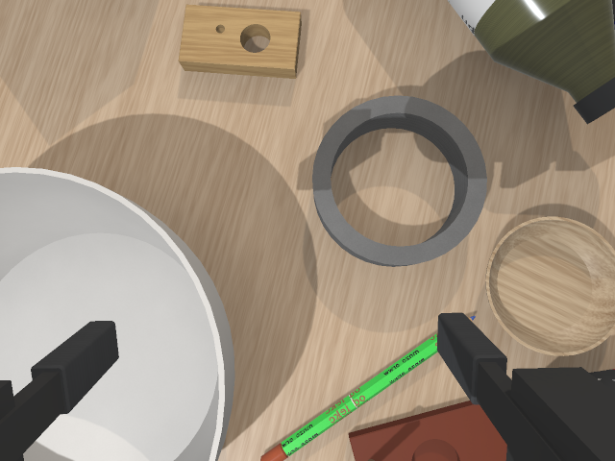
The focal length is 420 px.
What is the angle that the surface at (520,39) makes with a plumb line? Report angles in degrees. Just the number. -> 20
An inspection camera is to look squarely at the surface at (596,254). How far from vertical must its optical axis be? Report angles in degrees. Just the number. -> 50
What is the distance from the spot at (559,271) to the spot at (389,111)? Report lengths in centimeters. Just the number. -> 14
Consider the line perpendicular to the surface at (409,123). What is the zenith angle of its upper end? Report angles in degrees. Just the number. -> 90
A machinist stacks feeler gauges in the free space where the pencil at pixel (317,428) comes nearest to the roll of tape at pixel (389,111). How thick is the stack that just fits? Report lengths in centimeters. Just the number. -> 4
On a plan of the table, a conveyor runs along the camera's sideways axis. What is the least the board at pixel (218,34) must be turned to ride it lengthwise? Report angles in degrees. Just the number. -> 5
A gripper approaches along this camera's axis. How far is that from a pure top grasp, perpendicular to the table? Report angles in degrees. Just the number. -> 7
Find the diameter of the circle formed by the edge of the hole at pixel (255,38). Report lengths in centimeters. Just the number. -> 2
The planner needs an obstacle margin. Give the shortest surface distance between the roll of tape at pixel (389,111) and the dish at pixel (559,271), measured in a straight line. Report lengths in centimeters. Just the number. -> 2
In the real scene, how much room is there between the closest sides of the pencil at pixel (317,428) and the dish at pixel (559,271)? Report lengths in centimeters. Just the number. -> 1
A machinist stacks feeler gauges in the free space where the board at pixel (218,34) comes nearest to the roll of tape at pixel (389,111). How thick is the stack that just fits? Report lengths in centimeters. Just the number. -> 4
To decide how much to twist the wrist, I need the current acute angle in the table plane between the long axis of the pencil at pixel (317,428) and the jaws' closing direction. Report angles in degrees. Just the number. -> 33
